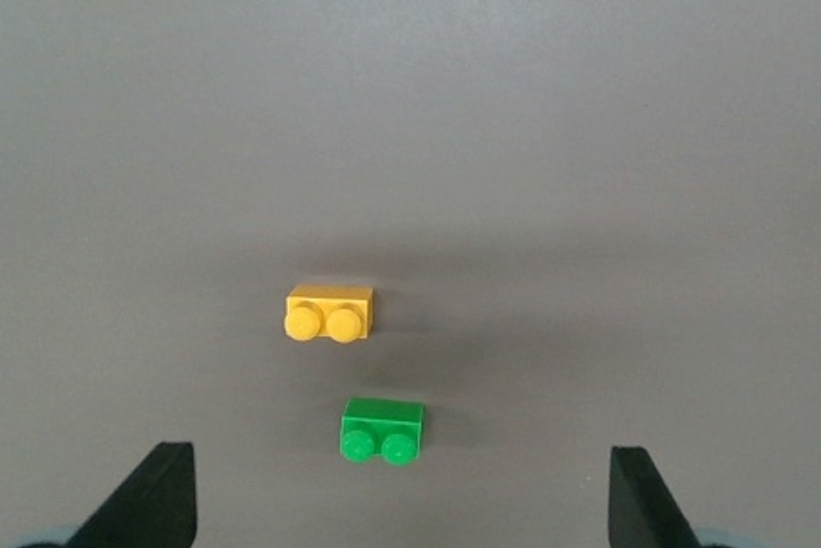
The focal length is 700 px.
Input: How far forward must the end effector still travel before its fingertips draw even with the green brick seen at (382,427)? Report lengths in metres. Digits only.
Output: 0.368
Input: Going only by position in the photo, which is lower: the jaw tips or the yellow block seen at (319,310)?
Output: the jaw tips
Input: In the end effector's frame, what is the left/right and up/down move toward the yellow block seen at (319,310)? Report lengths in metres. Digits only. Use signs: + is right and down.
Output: (-0.090, 0.056)
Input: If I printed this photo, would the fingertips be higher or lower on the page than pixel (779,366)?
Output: lower
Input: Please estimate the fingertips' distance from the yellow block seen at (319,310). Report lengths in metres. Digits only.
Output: 0.378
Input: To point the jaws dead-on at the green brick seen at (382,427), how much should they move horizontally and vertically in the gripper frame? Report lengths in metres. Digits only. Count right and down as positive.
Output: (-0.043, 0.151)
